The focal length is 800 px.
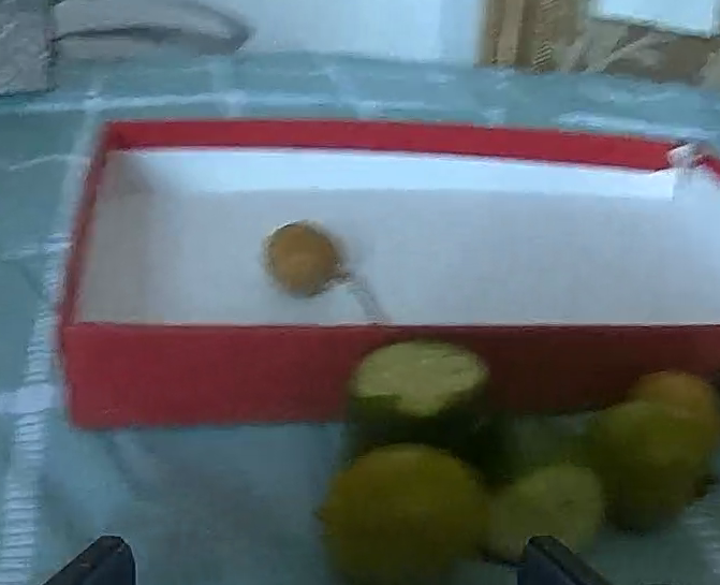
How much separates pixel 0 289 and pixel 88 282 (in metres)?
0.04

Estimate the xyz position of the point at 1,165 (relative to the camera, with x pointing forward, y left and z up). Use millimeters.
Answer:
(384, 184, 68)

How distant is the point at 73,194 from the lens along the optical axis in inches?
14.02

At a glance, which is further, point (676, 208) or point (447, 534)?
point (676, 208)

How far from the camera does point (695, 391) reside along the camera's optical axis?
0.723 feet

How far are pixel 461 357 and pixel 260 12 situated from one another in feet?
2.27

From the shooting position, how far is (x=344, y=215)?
354 millimetres

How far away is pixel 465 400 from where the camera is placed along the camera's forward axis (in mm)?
187

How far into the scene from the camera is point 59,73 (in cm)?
55.3

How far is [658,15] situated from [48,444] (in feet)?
2.73

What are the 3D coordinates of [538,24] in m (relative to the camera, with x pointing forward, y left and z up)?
(0.791, -0.185, 0.280)

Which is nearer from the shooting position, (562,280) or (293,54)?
(562,280)

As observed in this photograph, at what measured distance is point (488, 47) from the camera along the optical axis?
786 millimetres

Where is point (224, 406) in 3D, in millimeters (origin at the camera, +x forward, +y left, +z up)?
(215, 37, -31)

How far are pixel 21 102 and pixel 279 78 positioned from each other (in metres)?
0.19

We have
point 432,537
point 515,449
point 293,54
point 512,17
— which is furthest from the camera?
point 512,17

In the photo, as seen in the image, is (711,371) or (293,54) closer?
(711,371)

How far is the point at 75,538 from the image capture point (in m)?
0.18

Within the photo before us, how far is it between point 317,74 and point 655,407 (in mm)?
461

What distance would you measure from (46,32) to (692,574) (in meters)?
0.48

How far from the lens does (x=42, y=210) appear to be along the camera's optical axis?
0.34m

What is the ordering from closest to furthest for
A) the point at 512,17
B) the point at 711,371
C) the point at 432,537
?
the point at 432,537, the point at 711,371, the point at 512,17

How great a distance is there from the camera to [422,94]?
0.58 meters
